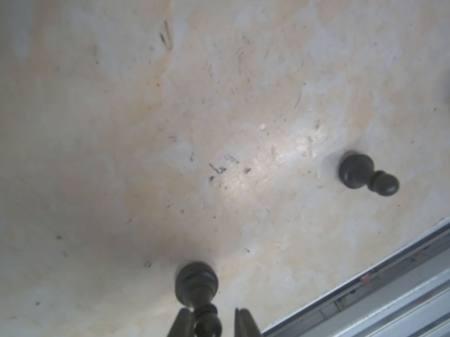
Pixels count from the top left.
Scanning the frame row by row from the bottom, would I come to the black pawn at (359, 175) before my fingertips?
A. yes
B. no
B

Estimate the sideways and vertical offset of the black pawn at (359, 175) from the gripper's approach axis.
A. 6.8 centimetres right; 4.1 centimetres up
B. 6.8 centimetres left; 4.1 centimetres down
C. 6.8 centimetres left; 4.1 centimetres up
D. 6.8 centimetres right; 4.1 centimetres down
A

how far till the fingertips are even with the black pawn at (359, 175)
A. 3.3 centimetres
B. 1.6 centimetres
A

